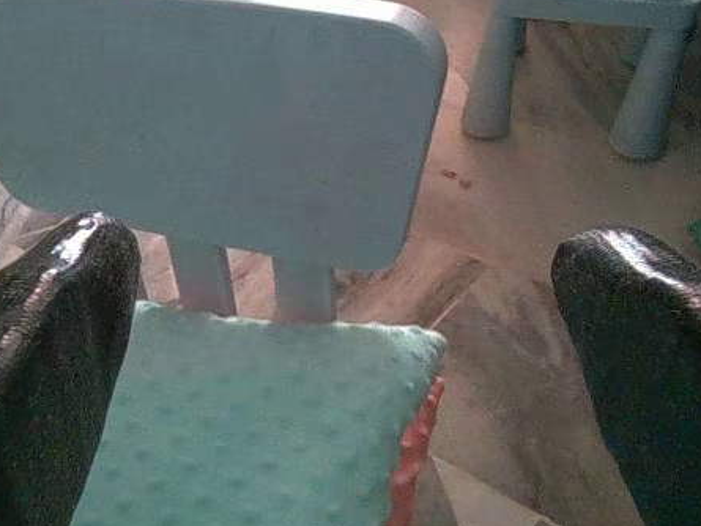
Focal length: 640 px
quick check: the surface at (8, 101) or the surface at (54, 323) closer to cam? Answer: the surface at (54, 323)
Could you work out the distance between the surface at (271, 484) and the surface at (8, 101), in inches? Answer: 13.0 in
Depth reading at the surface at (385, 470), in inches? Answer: 15.5 in
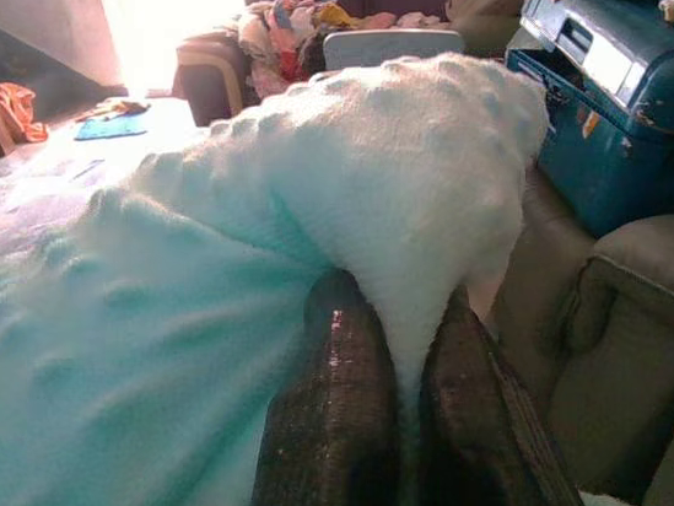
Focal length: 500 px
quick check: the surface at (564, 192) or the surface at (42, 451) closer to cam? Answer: the surface at (42, 451)
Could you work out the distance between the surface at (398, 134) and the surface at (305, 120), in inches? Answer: 0.9 in
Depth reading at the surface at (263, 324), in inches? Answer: 3.8 in
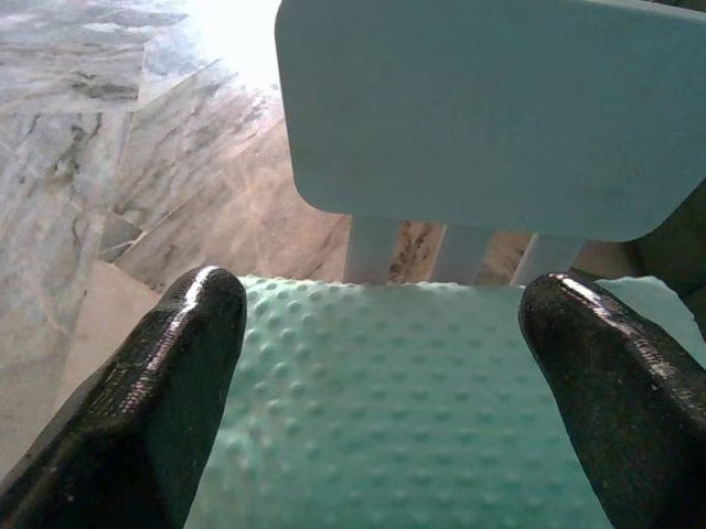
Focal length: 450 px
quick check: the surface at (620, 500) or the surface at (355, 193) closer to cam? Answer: the surface at (620, 500)
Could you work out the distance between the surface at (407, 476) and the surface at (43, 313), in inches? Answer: 33.0 in
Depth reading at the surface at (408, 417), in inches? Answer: 12.6 in
